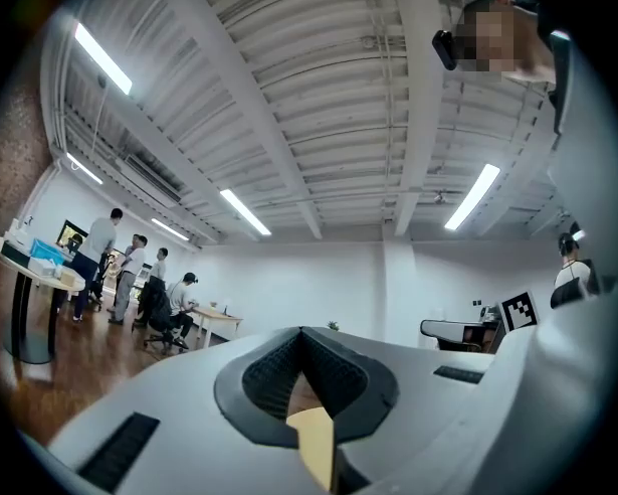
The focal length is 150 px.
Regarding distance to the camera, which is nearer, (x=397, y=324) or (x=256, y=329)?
(x=397, y=324)

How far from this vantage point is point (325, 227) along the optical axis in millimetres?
3295

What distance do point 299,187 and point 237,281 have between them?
109.81 inches

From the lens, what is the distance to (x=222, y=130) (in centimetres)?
148.9

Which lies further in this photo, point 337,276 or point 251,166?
point 337,276

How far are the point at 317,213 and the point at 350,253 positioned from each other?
3.316ft

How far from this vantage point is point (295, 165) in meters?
1.902

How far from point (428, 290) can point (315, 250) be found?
230.5 centimetres

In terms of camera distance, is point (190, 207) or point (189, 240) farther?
point (189, 240)

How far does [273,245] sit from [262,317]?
65.33 inches

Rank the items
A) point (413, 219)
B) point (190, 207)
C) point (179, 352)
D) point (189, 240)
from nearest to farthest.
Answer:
point (179, 352) → point (413, 219) → point (190, 207) → point (189, 240)

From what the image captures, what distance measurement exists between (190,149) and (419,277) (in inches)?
170.74

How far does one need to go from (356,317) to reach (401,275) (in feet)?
3.485

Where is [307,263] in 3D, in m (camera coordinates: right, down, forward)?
(-0.021, 0.327, 3.160)

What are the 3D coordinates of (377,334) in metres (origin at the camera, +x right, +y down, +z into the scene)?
(1.161, 1.466, 2.249)

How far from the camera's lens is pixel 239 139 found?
162.8 cm

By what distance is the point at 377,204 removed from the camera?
97.37 inches

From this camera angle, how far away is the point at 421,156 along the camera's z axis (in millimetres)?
1247

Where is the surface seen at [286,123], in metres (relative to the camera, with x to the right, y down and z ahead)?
(-0.238, -1.406, 1.422)

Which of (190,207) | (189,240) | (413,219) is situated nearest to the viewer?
(413,219)

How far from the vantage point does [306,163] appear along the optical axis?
194.0cm

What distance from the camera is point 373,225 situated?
2982 mm

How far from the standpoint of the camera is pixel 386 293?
232.2 centimetres
